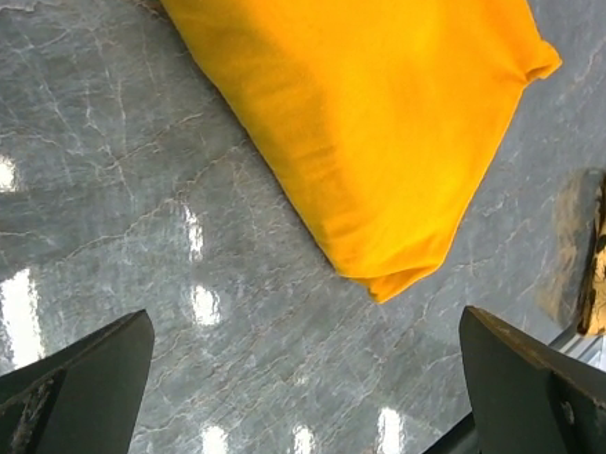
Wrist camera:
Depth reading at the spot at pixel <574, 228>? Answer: Seen from the camera, the spot at pixel <574, 228> lies at a depth of 594mm.
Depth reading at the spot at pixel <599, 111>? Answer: Seen from the camera, the spot at pixel <599, 111> lies at a depth of 590mm.
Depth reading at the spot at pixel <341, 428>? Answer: Seen from the camera, the spot at pixel <341, 428> lies at a depth of 317mm.
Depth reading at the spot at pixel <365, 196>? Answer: Seen from the camera, the spot at pixel <365, 196> lies at a depth of 227mm.
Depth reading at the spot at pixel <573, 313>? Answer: Seen from the camera, the spot at pixel <573, 313> lies at a depth of 646mm.
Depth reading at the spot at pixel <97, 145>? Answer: Seen from the camera, the spot at pixel <97, 145> lies at a depth of 184mm.
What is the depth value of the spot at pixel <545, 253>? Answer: Relative to the camera, the spot at pixel <545, 253> sits at a depth of 532mm.
